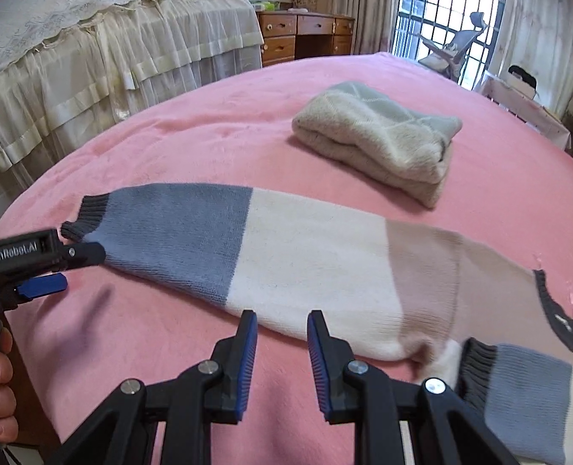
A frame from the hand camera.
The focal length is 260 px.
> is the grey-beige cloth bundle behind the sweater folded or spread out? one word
folded
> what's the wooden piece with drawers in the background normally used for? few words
storing things
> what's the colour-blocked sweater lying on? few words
a pink bed cover
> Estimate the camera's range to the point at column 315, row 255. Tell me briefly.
Its depth is about 226 millimetres.
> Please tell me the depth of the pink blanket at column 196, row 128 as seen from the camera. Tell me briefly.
Roughly 374 millimetres.
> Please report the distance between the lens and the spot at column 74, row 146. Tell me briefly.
Around 581 millimetres.
